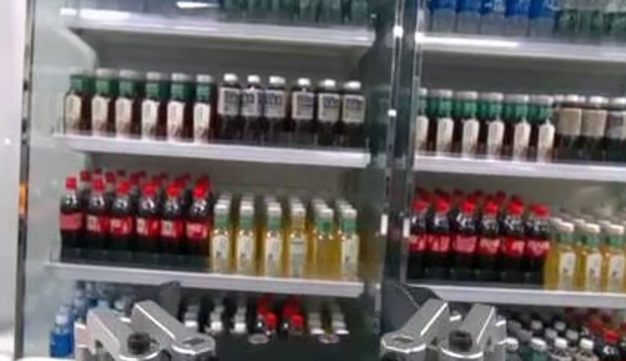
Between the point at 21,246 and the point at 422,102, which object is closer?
the point at 21,246

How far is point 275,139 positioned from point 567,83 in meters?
1.08

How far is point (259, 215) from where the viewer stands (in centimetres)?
145.8

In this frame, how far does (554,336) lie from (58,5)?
1714mm

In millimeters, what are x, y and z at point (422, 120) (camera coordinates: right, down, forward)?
(307, -171, 1432)

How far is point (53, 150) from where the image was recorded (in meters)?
1.31

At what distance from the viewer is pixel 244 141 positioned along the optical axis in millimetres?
1387

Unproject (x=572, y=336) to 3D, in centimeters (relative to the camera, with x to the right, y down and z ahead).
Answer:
(74.8, 45.3, 152.0)

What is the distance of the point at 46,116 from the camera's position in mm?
1259

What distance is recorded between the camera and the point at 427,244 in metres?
1.43

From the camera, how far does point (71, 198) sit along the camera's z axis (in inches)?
51.19

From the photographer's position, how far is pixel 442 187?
5.619ft

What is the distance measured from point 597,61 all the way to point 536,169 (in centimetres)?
41.8

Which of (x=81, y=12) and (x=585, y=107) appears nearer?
(x=81, y=12)

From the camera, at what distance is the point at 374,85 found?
4.549 feet

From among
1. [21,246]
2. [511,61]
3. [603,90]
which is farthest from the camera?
[603,90]

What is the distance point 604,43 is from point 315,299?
3.844 feet

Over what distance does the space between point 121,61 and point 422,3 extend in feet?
3.29

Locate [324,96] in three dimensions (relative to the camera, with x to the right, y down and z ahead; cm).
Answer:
(2.7, -23.8, 140.1)

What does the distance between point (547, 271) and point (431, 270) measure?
13.25 inches

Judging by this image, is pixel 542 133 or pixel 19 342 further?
pixel 542 133

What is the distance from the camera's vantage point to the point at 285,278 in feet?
4.44

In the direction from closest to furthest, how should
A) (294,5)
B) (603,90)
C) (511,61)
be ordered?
(294,5) → (511,61) → (603,90)
